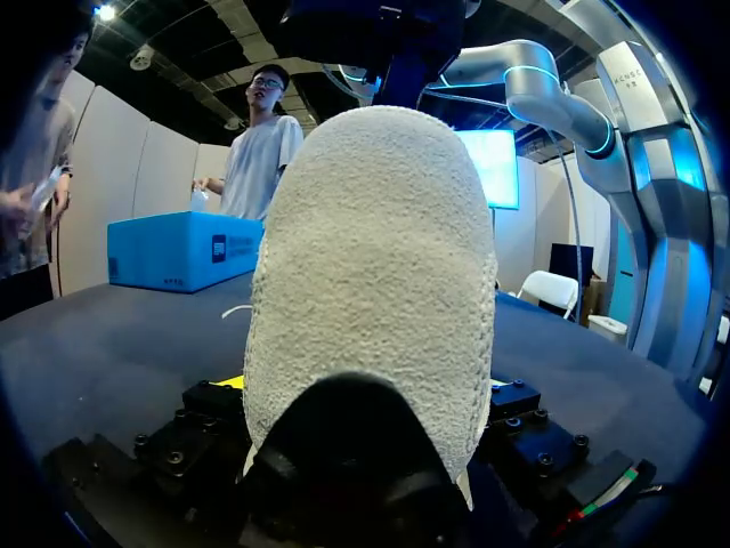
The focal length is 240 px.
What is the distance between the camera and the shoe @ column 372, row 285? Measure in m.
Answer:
0.046 m.
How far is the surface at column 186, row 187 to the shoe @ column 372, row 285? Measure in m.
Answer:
2.670 m.
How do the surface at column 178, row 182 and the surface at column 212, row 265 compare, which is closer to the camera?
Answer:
The surface at column 212, row 265.
